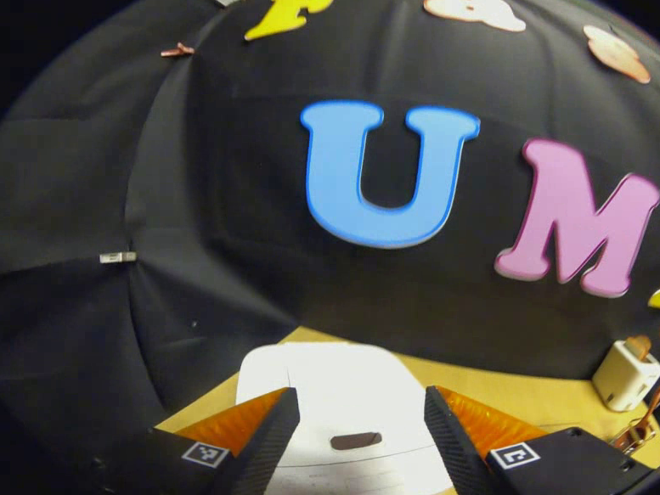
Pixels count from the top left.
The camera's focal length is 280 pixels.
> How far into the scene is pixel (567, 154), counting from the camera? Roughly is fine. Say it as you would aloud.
Three hundred twenty-four millimetres.
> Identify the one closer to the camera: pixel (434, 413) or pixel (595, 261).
Pixel (434, 413).
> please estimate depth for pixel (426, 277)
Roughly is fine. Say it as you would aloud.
Five hundred ten millimetres.
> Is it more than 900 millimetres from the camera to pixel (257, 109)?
No.
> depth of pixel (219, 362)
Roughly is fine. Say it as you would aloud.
Seven hundred thirty-eight millimetres.
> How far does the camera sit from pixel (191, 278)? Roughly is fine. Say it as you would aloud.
Six hundred eighty-seven millimetres.
